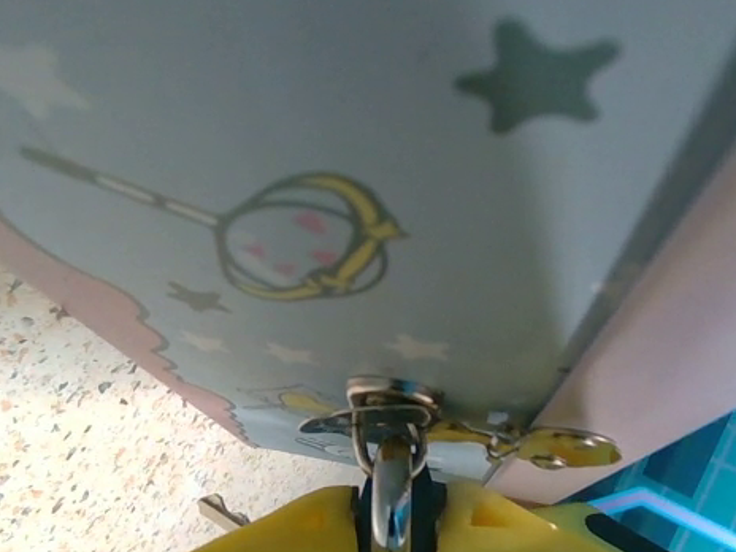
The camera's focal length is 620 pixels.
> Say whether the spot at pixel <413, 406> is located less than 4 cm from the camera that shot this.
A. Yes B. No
B
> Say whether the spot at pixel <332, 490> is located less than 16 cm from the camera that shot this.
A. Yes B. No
A
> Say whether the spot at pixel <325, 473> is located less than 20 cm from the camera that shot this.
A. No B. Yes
A
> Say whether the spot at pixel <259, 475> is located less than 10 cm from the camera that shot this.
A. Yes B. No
B
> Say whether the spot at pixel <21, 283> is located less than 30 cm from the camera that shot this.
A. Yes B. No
A
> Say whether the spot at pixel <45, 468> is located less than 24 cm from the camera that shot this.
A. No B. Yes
B
